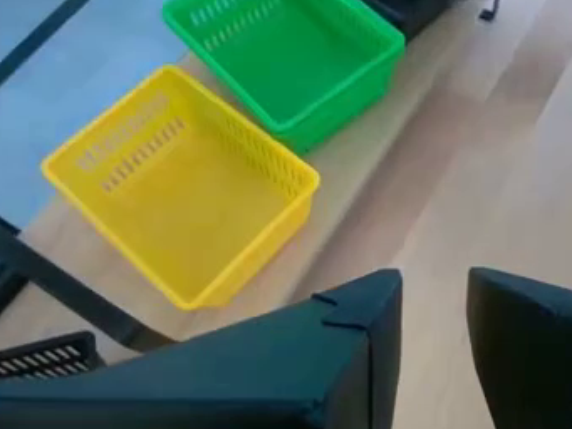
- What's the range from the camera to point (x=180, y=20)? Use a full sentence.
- Looking through the camera, point (x=180, y=20) is about 0.438 m away.
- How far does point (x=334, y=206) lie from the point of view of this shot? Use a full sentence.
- The depth of point (x=334, y=206) is 0.402 m.
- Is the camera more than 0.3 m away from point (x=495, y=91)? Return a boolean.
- True
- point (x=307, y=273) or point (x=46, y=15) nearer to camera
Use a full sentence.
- Comparing point (x=307, y=273) and point (x=46, y=15), the smaller distance from the camera belongs to point (x=307, y=273).
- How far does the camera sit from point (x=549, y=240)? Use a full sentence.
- Point (x=549, y=240) lies at roughly 0.397 m from the camera.
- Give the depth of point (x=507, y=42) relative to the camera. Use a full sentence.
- The estimated depth of point (x=507, y=42) from the camera is 0.495 m.
